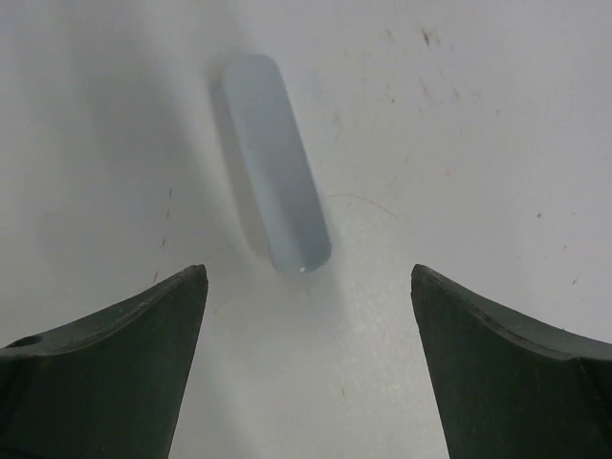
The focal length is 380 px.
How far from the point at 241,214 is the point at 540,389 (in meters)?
0.17

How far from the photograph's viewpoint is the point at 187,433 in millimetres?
209

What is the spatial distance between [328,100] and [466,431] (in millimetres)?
181

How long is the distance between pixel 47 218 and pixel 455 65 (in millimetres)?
255

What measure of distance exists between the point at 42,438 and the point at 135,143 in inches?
6.78

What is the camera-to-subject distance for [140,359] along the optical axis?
9.3cm

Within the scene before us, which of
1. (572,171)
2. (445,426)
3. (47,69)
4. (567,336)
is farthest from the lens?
(572,171)

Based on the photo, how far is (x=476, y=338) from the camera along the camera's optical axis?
0.293ft

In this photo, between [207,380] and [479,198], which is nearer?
[207,380]

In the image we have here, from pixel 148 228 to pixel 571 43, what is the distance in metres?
0.29

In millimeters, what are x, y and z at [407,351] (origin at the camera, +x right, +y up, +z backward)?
(62, -78, -224)

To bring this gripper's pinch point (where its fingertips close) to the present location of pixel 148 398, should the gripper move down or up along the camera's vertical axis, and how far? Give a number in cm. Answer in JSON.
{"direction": "down", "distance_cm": 2.9}

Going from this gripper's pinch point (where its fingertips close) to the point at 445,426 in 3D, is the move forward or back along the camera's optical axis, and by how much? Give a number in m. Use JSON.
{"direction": "back", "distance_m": 0.038}

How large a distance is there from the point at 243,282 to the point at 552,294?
198mm

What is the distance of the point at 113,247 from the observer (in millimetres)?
204

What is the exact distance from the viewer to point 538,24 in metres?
0.24

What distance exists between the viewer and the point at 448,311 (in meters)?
0.11

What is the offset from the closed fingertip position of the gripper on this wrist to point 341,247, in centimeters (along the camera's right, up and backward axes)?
(2.2, 0.3, -7.0)

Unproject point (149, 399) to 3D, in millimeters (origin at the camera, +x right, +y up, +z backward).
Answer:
(-42, -47, -98)

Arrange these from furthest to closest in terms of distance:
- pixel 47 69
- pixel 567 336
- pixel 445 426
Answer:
pixel 47 69, pixel 445 426, pixel 567 336

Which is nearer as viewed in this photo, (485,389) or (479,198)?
(485,389)

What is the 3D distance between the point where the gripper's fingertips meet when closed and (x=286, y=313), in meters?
0.08

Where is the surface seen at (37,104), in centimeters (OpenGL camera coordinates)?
(-14.6, 6.4, -20.1)

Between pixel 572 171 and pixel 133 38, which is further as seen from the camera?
pixel 572 171

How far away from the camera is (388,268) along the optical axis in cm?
22.3

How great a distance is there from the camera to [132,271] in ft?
0.67

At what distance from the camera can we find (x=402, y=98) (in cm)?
22.5
